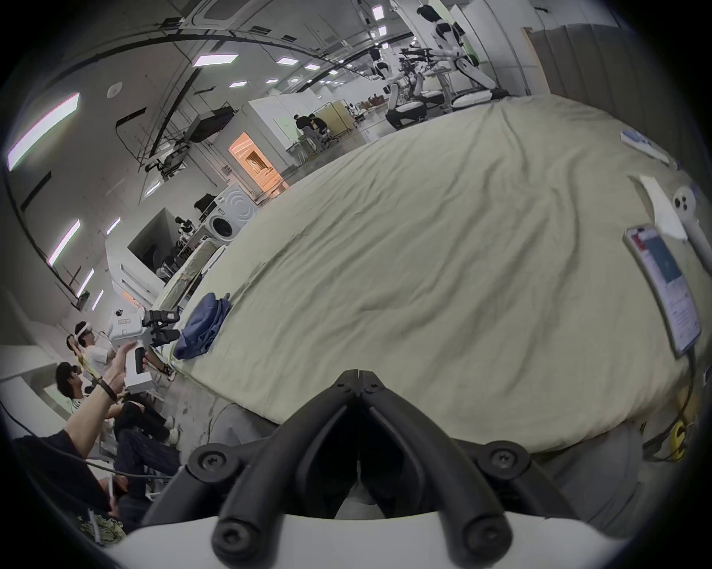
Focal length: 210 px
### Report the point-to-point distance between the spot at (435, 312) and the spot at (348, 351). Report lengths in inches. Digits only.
3.9

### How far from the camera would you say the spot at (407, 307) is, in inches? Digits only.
8.4

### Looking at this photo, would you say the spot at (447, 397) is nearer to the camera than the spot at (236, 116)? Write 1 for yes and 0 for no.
1

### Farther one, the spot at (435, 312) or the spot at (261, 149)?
spot at (261, 149)

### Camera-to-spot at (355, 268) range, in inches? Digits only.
11.9

